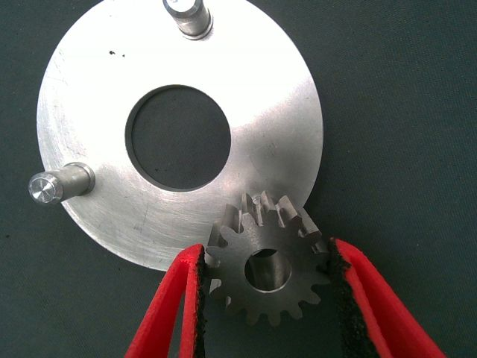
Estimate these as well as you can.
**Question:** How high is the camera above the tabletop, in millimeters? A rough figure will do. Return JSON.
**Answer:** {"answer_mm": 142}

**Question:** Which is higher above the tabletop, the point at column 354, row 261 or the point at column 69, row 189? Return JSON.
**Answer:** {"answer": "point at column 354, row 261"}

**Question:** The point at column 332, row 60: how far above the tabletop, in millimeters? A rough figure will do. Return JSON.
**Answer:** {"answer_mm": 0}

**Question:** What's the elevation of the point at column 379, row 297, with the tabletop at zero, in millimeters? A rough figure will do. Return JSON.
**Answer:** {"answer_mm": 75}

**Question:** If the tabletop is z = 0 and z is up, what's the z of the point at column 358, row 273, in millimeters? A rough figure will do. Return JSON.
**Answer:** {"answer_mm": 66}

